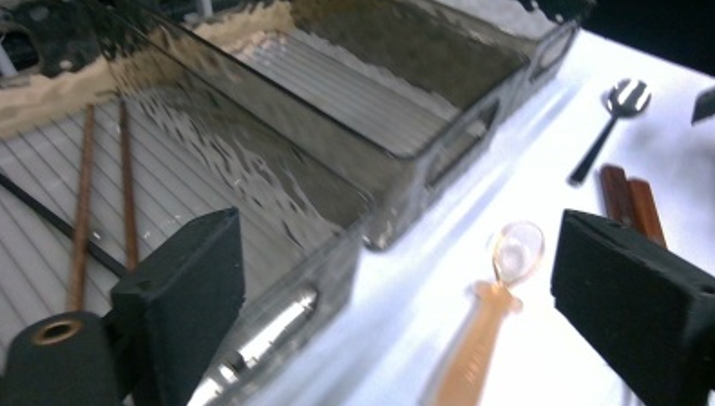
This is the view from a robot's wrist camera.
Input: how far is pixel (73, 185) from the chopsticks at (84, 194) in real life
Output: roughly 0.013 m
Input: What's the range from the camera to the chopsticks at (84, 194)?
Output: That's 0.238 m.
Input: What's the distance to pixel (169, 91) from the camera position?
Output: Pixel (169, 91) sits about 0.241 m away.
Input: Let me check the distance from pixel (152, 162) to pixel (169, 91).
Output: Approximately 0.051 m.
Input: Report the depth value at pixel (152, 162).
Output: Close to 0.263 m.
